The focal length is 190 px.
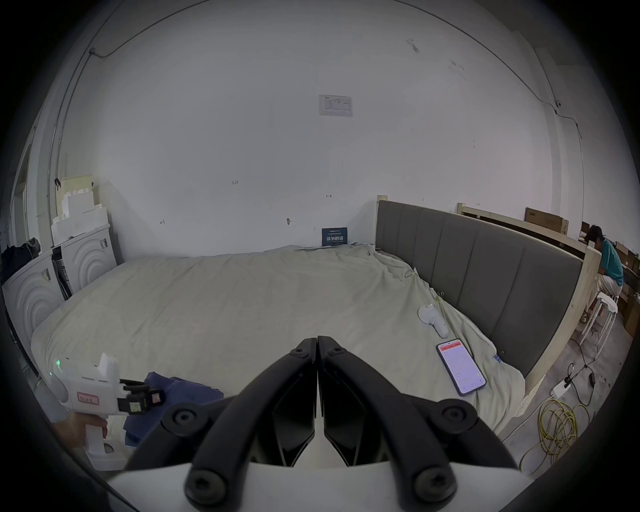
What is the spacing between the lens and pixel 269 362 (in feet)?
1.296

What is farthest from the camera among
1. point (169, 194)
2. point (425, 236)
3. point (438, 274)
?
point (169, 194)

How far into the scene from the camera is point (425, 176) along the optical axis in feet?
3.996

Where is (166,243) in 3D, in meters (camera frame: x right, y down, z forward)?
(-1.173, -0.097, 1.136)

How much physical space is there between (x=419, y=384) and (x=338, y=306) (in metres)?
0.341

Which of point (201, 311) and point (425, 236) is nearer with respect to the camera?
point (201, 311)

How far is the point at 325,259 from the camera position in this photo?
0.982 meters

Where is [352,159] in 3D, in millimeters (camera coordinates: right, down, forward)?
(213, -637, 1134)

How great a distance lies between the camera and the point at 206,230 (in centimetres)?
115.8

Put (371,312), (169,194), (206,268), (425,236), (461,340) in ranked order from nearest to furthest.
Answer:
(461,340)
(371,312)
(425,236)
(206,268)
(169,194)

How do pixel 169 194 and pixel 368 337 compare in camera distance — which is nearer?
pixel 368 337

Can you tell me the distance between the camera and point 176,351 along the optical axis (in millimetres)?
379

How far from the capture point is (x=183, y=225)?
111.8 cm

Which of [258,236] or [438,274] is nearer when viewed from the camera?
[438,274]

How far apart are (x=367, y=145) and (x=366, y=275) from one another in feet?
2.957

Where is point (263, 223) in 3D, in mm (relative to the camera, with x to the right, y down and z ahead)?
(-376, -218, 1203)

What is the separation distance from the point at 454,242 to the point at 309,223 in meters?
0.910

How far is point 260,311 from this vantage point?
0.576 meters

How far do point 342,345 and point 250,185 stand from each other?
1.078m

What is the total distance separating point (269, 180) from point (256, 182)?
0.274 feet

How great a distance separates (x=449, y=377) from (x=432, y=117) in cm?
166.6

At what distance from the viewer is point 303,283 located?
0.746 metres

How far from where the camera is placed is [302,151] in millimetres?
1080
